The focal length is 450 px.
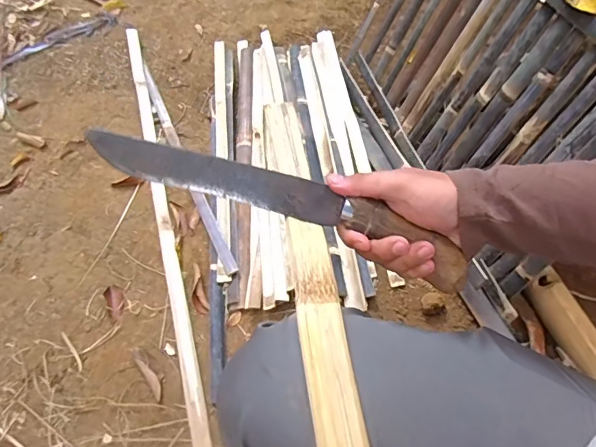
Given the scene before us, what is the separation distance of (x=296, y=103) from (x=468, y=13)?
1.590ft

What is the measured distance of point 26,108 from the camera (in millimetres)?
1296

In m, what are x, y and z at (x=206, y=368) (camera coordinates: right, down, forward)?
(-0.175, 0.280, 0.868)

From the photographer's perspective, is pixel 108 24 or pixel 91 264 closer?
pixel 91 264

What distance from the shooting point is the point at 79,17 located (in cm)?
153.8

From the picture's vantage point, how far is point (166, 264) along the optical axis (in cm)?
99.4

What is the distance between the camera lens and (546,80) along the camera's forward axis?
0.808 meters

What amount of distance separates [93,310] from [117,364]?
13.3cm

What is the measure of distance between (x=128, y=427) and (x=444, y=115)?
0.917 meters

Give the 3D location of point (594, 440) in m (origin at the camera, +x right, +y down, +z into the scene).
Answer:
(0.224, 0.164, 0.342)

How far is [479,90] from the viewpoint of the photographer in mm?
940

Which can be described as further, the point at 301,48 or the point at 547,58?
the point at 301,48

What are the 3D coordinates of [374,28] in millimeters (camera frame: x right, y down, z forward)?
(271, -687, 1592)

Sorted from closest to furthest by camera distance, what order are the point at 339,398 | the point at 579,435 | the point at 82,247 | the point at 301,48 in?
the point at 339,398 < the point at 579,435 < the point at 82,247 < the point at 301,48

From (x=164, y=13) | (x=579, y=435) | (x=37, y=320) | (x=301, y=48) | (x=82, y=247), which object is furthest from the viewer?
(x=164, y=13)

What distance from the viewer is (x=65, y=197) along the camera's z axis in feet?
3.602

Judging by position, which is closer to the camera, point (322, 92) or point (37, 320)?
point (37, 320)

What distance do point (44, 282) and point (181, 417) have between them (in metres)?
0.425

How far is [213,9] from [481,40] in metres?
1.004

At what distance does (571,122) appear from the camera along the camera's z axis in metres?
0.759

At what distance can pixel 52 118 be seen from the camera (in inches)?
49.87

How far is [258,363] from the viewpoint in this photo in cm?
34.8

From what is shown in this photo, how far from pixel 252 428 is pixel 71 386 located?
2.164 ft
